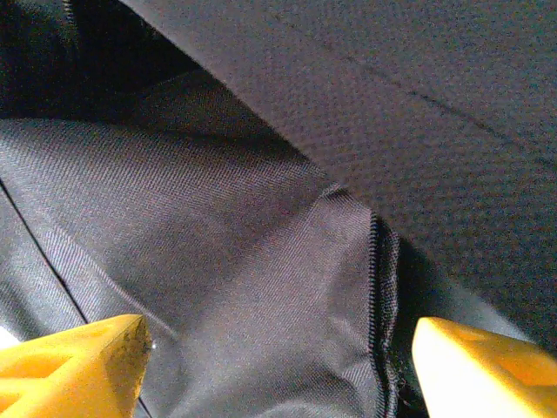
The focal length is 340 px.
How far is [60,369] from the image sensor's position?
0.209 feet

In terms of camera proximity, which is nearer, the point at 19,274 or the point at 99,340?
the point at 99,340

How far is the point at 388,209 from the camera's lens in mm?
65

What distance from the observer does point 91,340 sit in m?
0.074

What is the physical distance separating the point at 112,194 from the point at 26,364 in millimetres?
79

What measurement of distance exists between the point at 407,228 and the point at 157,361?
0.168 meters

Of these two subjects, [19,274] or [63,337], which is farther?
[19,274]

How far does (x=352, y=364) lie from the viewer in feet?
0.497

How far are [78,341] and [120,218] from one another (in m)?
0.074

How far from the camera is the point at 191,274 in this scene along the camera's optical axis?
0.513ft

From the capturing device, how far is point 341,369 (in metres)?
0.156

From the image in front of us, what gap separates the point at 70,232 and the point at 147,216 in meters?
0.038

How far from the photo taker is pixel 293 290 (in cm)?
15.3

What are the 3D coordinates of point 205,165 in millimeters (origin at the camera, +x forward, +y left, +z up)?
(136, 28, 18)

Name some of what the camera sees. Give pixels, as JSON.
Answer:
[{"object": "zipper", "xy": [376, 287]}]

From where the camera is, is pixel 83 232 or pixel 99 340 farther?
pixel 83 232

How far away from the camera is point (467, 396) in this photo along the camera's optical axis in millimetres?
68

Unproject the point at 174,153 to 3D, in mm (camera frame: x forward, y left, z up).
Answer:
(136, 41, 22)
